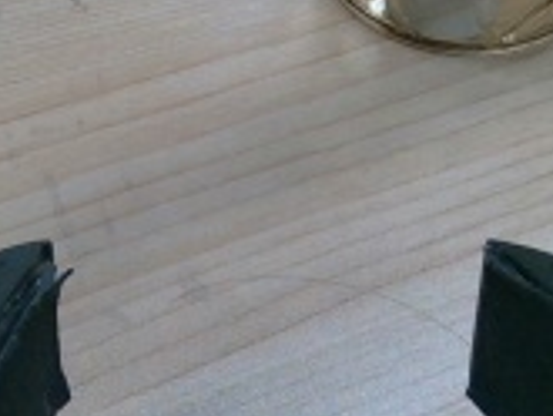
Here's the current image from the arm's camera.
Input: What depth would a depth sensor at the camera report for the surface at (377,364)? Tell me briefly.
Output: Roughly 14.1 cm.
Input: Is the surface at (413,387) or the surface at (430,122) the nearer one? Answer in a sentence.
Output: The surface at (413,387) is in front.
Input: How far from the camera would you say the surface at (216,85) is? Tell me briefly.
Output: 18.2 cm from the camera.
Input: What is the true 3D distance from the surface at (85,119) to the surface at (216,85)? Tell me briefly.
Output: Close to 3.3 cm.
